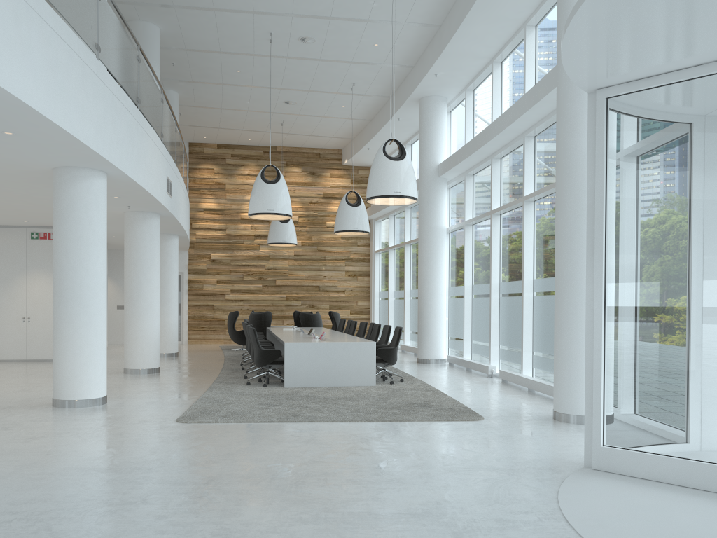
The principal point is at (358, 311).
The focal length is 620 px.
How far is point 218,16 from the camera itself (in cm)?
1156

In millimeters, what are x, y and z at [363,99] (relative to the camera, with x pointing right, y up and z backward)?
(137, 5541, -16220)

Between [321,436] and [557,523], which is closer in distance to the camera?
[557,523]

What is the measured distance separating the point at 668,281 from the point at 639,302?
0.26 meters

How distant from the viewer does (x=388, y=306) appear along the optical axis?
781 inches

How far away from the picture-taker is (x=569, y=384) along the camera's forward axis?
7161 millimetres

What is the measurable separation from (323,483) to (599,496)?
6.56ft

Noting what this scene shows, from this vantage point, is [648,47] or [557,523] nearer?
[557,523]

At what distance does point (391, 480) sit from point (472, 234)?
31.7 feet

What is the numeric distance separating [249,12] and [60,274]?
20.7ft

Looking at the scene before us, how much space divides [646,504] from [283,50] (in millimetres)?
11710

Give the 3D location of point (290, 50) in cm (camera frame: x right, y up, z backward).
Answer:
(-144, 551, -1307)

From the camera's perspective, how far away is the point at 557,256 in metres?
7.33

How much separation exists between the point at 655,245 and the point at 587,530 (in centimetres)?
232

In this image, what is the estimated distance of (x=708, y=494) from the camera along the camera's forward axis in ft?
14.6

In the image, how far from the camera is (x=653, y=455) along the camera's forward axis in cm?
479

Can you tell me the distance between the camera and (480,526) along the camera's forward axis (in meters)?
3.80

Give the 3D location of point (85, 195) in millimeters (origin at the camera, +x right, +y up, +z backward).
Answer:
(-3523, 1510, -8022)

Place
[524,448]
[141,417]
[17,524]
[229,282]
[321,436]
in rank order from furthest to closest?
[229,282] > [141,417] > [321,436] > [524,448] > [17,524]

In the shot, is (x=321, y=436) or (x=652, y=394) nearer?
(x=652, y=394)

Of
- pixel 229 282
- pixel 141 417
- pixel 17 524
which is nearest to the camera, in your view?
pixel 17 524

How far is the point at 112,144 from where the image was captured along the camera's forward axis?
25.5ft

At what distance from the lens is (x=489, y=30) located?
35.6 feet
